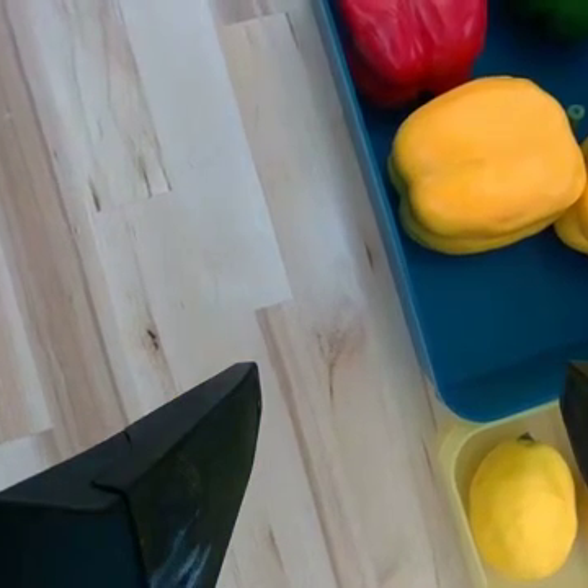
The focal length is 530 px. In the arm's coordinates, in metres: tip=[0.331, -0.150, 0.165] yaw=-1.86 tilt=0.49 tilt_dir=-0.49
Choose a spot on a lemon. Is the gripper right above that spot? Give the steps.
Lemon: pixel (520, 510)
Spot straight below the gripper: (350, 372)
Error right in the picture ≈ 0.073 m
Error up in the picture ≈ -0.061 m
Picture right, in the arm's axes = (cos(yaw), sin(yaw)) = (cos(-1.86), sin(-1.86)) = (-0.285, -0.958)
Picture up, in the arm's axes = (-sin(yaw), cos(yaw)) = (0.958, -0.285)
Move = error right * picture right + error up * picture up = 0.073 * (-0.285, -0.958) + (-0.061) * (0.958, -0.285) = (-0.079, -0.053) m
Goal = tip + move = (0.331, -0.150) + (-0.079, -0.053) = (0.252, -0.203) m
Length of the move = sqrt((-0.079)^2 + (-0.053)^2) = 0.095 m
Lined up (within 0.02 m)? 0.095 >= 0.02, so no
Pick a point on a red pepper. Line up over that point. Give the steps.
Red pepper: pixel (409, 41)
Spot straight below the gripper: (350, 372)
Error right in the picture ≈ 0.019 m
Error up in the picture ≈ 0.141 m
Picture right, in the arm's axes = (cos(yaw), sin(yaw)) = (cos(-1.86), sin(-1.86)) = (-0.285, -0.958)
Picture up, in the arm's axes = (-sin(yaw), cos(yaw)) = (0.958, -0.285)
Move = error right * picture right + error up * picture up = 0.019 * (-0.285, -0.958) + 0.141 * (0.958, -0.285) = (0.130, -0.058) m
Goal = tip + move = (0.331, -0.150) + (0.130, -0.058) = (0.461, -0.208) m
Length of the move = sqrt(0.130^2 + (-0.058)^2) = 0.142 m
Lined up before the move (within 0.02 m)? 0.142 >= 0.02, so no
